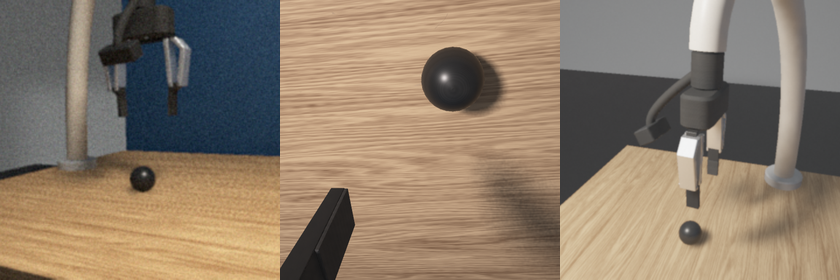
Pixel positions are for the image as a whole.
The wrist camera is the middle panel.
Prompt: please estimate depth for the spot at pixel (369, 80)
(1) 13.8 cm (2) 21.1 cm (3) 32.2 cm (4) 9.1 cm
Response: 2

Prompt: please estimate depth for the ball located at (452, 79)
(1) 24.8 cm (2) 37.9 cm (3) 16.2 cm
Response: 3

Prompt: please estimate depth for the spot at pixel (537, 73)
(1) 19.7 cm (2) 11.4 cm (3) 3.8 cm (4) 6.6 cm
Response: 1

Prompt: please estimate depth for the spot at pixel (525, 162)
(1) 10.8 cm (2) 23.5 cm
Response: 2

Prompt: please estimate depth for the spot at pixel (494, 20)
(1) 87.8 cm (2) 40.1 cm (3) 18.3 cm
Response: 3

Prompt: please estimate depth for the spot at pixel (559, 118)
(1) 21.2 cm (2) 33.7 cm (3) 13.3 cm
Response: 1

